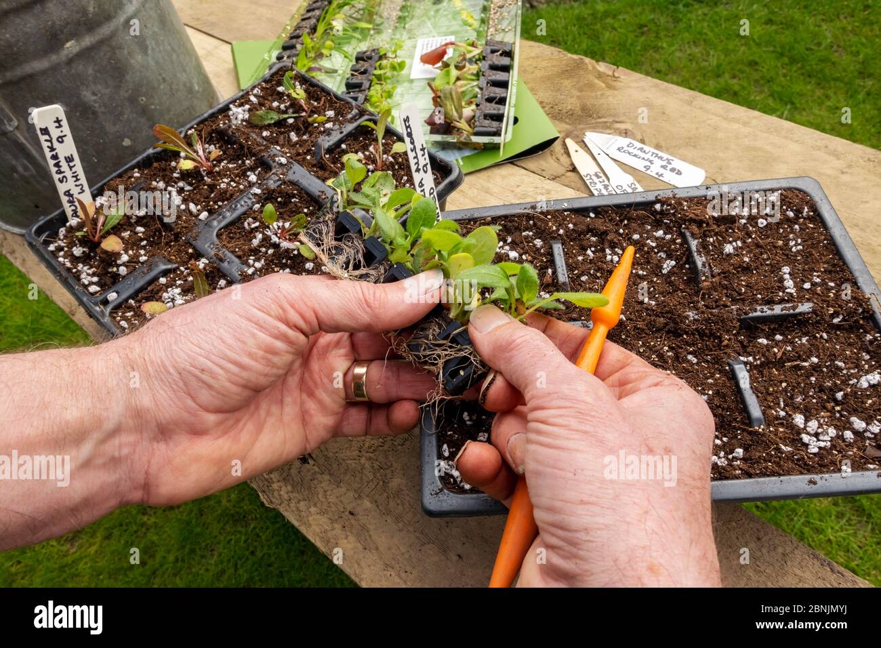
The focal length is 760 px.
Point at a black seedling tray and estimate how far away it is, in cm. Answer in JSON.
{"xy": [219, 217], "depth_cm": 62.4}
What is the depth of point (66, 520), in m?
0.48
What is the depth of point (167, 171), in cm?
65.1
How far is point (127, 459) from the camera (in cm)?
48.8
